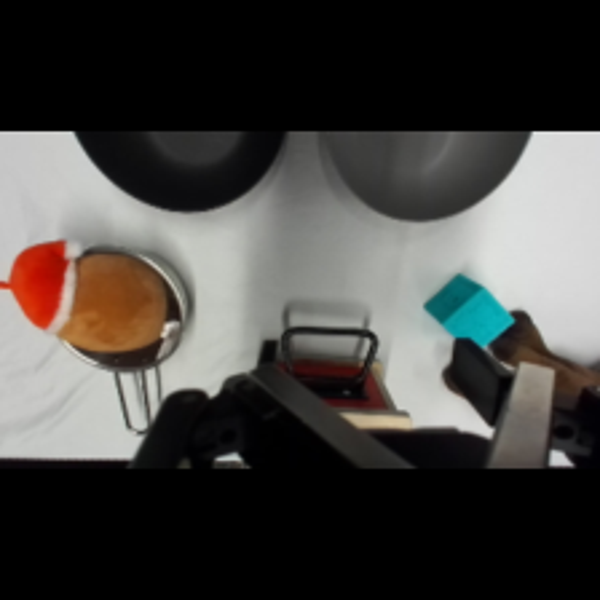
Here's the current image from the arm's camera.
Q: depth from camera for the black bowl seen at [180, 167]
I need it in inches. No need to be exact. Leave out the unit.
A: 13
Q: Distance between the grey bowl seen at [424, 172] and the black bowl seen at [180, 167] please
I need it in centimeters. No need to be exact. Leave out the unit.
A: 25
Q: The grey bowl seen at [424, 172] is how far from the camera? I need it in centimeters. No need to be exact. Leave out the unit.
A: 33
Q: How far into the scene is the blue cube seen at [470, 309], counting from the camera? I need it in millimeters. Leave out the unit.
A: 332
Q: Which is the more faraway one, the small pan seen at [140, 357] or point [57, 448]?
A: point [57, 448]
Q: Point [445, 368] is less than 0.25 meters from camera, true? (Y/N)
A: N
